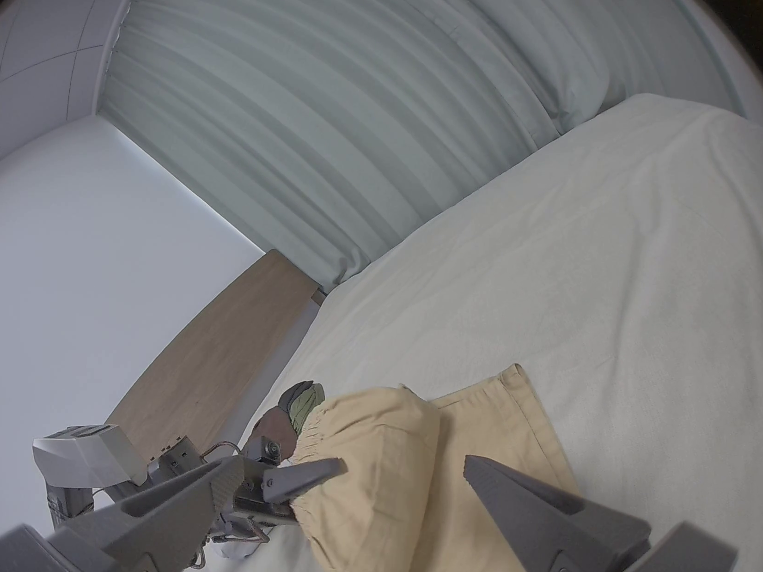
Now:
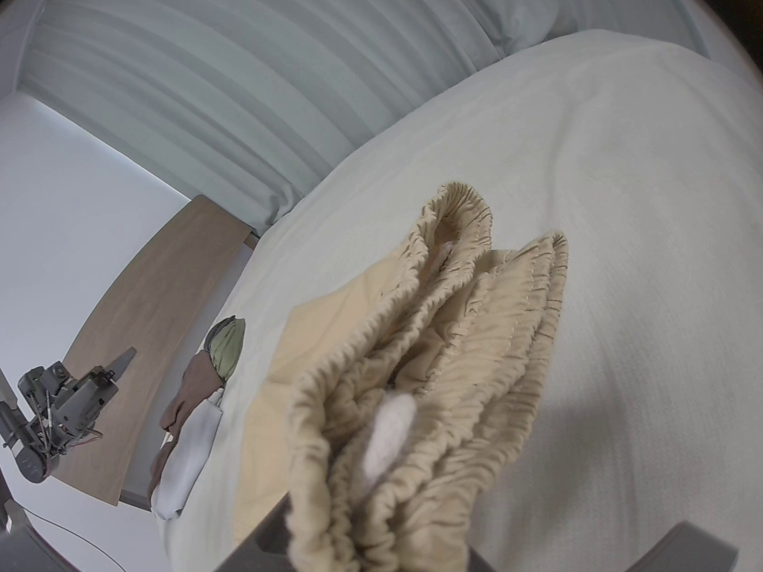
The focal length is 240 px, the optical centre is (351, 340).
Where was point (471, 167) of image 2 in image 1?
[551, 300]
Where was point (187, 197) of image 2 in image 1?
[262, 250]
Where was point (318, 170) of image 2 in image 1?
[386, 238]
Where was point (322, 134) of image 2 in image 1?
[393, 206]
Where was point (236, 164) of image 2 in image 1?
[311, 226]
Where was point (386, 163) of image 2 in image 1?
[464, 257]
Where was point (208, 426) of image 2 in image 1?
hidden
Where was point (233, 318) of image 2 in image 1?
[311, 383]
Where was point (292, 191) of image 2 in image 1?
[360, 255]
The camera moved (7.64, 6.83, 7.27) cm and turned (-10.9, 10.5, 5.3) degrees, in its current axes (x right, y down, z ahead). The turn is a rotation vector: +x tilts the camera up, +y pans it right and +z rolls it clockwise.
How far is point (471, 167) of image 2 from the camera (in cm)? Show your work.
Same point in image 1: (551, 300)
Lens distortion: too large to triangulate
Depth ≈ 22.2 cm
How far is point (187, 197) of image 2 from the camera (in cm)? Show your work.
Same point in image 1: (262, 250)
Lens distortion: too large to triangulate
Depth ≈ 110.0 cm
